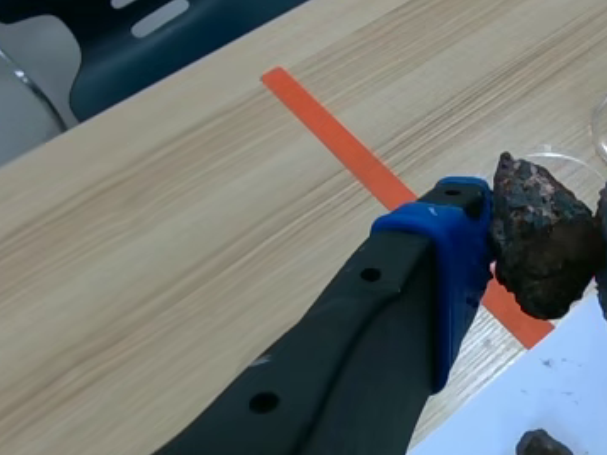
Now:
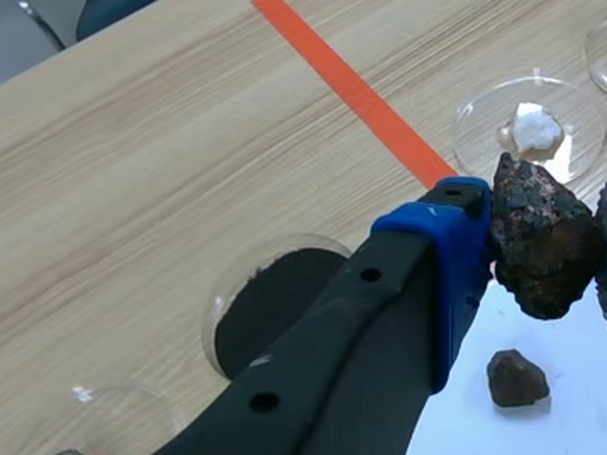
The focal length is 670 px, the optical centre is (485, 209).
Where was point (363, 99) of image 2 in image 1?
[376, 176]
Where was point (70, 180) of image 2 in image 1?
[83, 261]
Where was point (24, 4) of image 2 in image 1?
[20, 73]
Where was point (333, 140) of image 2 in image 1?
[348, 217]
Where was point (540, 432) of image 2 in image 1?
out of view
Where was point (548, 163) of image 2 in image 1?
hidden
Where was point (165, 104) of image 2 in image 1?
[177, 182]
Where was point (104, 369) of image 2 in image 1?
out of view
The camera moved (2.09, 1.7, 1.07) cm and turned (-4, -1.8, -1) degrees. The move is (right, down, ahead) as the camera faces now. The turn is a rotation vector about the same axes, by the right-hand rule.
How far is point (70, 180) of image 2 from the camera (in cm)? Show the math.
Match in image 1: (83, 261)
Lens distortion: small
Without the rotation = (83, 261) rotated by (4, 1.8, 1) degrees = (112, 207)
Shift in x = 112 - 70 = 42 px
Pixels from centre = 112 - 485 = -373 px
Depth = (focal length * move right - pixels from centre * move ahead) / shift = (670 * 2.09 - (-373) * 1.07) / 42 = (1400.3 - (-399.11)) / 42 = 1799.41 / 42 = 42.8 cm
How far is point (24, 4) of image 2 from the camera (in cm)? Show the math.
Match in image 1: (20, 73)
Lens distortion: too large to triangulate
Estimated depth: about 86.7 cm
